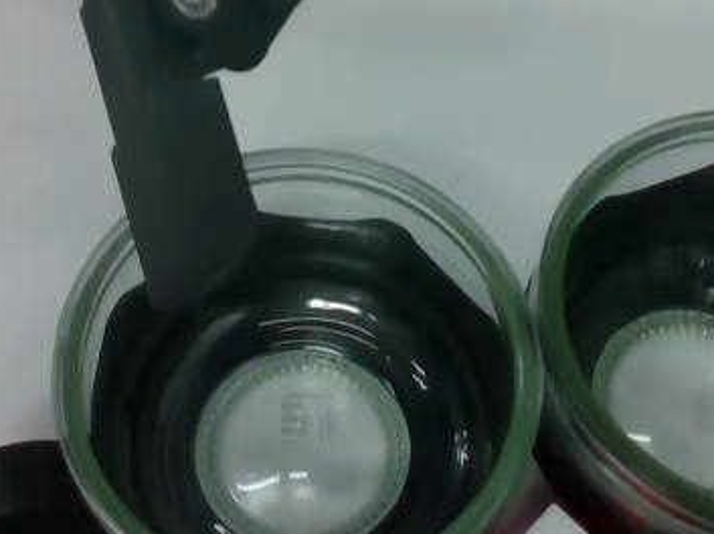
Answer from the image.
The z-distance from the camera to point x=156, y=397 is 213 mm.
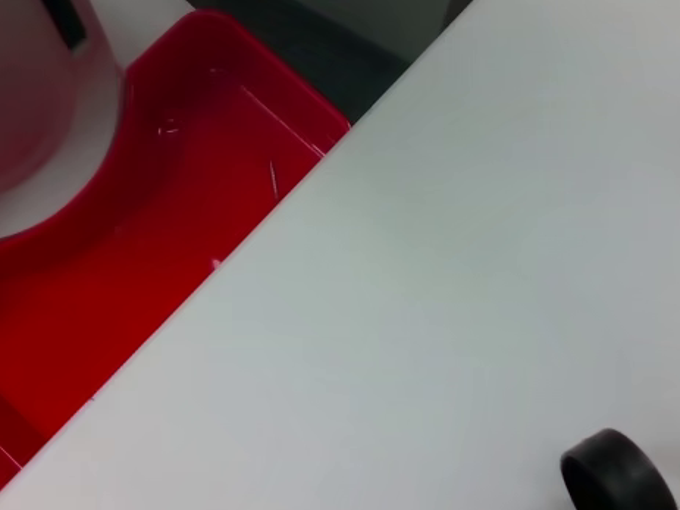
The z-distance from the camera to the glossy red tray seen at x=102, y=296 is 703 mm.
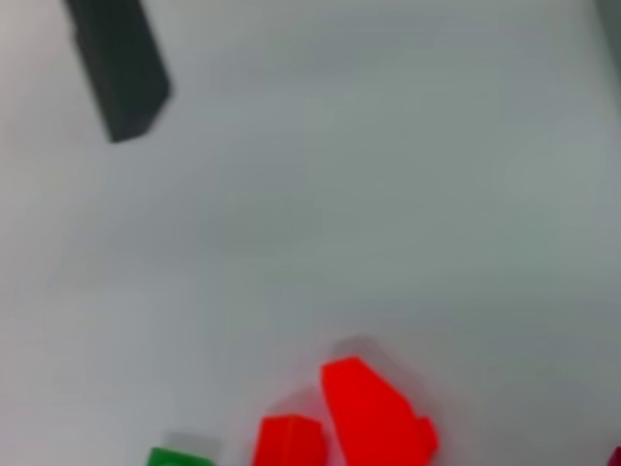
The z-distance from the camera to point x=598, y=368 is 234 mm.
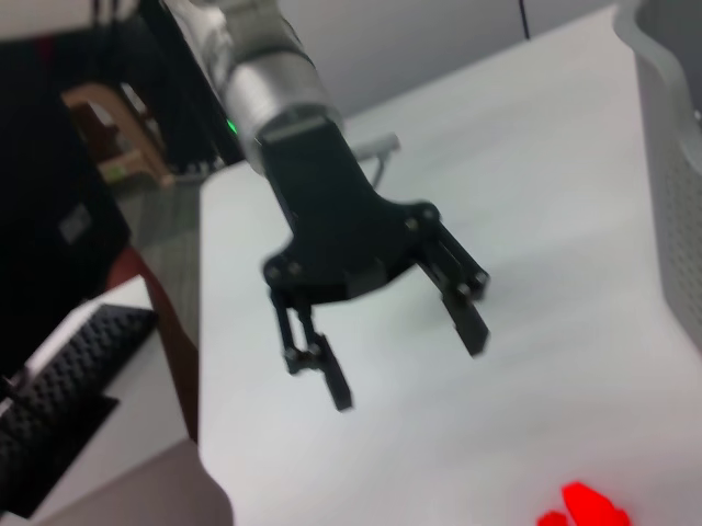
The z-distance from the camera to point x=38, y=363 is 917 mm.
